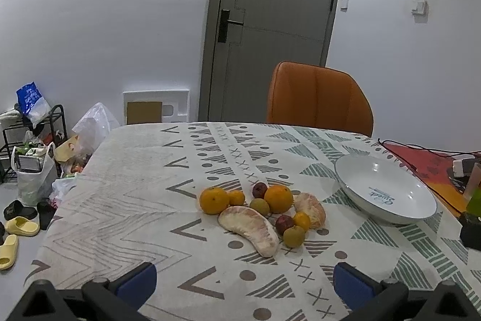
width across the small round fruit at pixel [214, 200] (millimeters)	39
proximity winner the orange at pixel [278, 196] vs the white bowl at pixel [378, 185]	orange
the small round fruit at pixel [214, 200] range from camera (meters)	0.34
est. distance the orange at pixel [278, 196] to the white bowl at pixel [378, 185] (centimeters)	25
